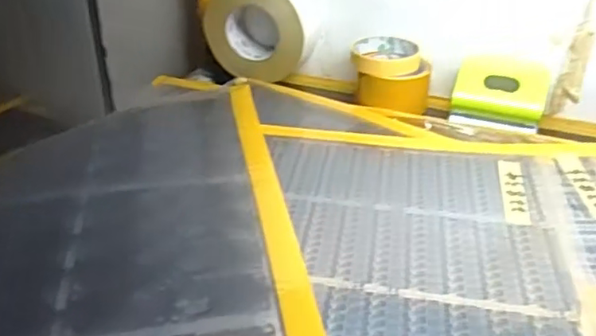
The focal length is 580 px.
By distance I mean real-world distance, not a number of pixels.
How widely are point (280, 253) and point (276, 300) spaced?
1.96 inches

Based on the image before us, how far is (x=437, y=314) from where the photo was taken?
1.405 ft

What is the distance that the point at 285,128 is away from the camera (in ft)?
2.211

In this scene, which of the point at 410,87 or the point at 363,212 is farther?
the point at 410,87

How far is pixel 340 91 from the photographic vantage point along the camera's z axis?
802 millimetres

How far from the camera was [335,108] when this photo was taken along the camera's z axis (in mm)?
720

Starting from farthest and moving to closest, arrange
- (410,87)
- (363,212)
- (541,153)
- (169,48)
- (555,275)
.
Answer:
(169,48) → (410,87) → (541,153) → (363,212) → (555,275)

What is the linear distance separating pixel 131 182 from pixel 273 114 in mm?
221

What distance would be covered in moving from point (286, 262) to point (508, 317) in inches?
6.63

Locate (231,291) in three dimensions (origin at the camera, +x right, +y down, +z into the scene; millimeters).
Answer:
(-50, 94, 438)

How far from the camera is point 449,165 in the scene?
2.008 feet

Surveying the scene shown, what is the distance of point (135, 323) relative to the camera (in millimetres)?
414

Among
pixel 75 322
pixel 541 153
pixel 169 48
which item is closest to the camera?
pixel 75 322

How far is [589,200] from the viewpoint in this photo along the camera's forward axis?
56.0 centimetres

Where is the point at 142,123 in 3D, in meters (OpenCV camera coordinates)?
(-0.190, -0.055, 0.694)

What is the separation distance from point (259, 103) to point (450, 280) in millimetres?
357

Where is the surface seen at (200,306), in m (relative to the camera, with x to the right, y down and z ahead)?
(-0.072, 0.103, 0.426)

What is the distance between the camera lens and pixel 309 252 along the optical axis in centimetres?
48.6

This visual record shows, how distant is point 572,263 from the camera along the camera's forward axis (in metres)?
0.484

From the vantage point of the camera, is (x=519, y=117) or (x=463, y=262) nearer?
(x=463, y=262)

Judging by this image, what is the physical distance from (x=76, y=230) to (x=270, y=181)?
0.599ft

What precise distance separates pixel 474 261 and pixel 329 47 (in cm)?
41.5
